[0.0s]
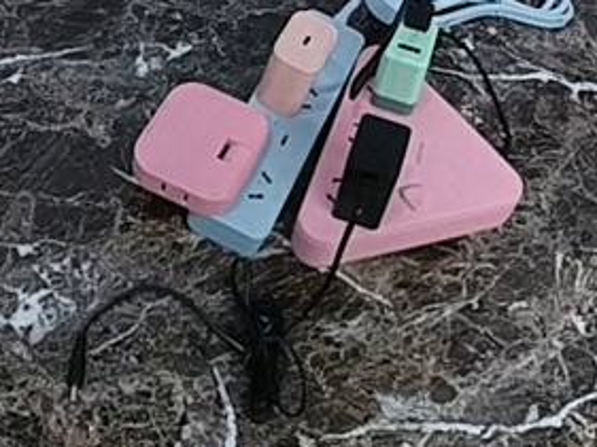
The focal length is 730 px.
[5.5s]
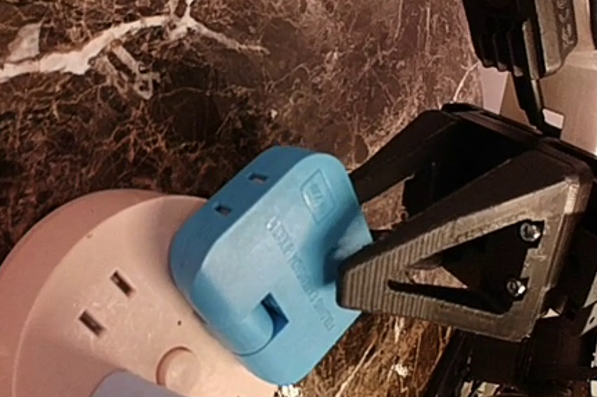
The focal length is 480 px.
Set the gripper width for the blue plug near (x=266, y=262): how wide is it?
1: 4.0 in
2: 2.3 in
2
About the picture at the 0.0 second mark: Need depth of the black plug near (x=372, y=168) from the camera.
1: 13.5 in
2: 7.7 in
1
